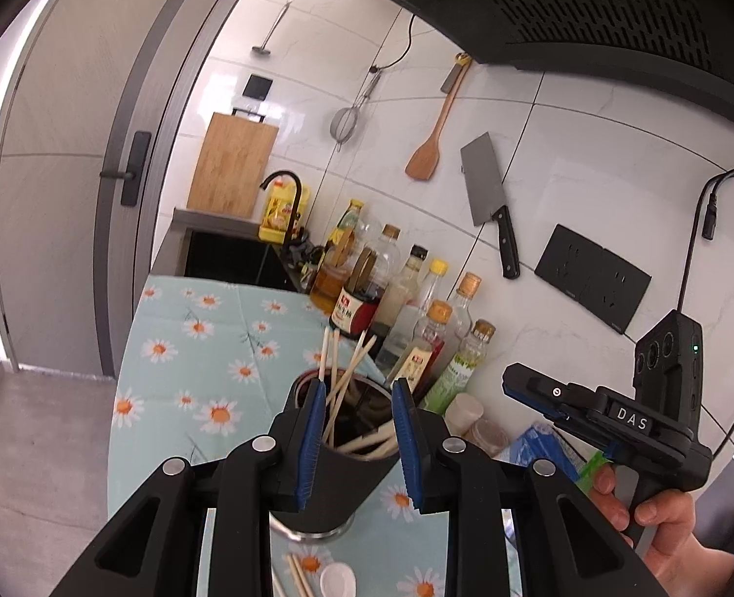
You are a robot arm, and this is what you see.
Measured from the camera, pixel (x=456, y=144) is 22.5 in away.
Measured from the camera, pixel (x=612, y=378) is 11.5 in away.
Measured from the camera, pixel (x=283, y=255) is 39.3 in away.
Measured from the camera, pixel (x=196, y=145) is 32.6 in away.
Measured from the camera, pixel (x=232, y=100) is 31.6 in away.
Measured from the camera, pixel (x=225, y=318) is 21.2 in away.
